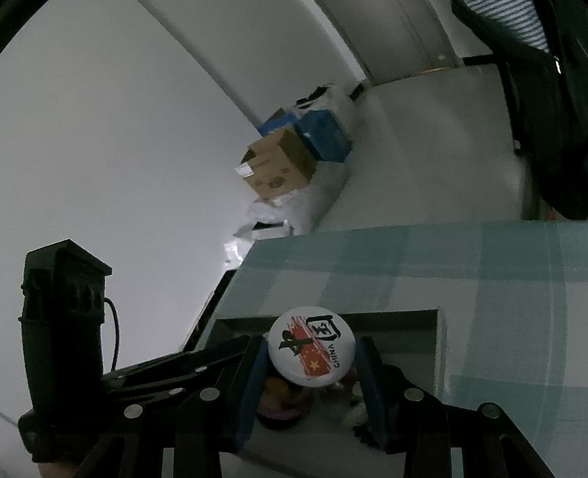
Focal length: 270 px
Input: camera-to-spot at pixel column 251, row 177 minus camera-to-spot at pixel column 382, row 198? (Unit: mm) Leave out the unit.
Output: 165
Input: From where this photo was taken, how far away is the spot at pixel column 258, row 196? (Unit: mm) Leave out the unit.
Output: 1278
Input: The spot at pixel column 365, row 90: less than 910 mm from camera? Write 1 for yes and 0 for no.
Output: 0
Input: Which object lies further away from the lens, the spot at pixel column 166, row 252 or the spot at pixel column 334, row 189?
Output: spot at pixel column 334, row 189
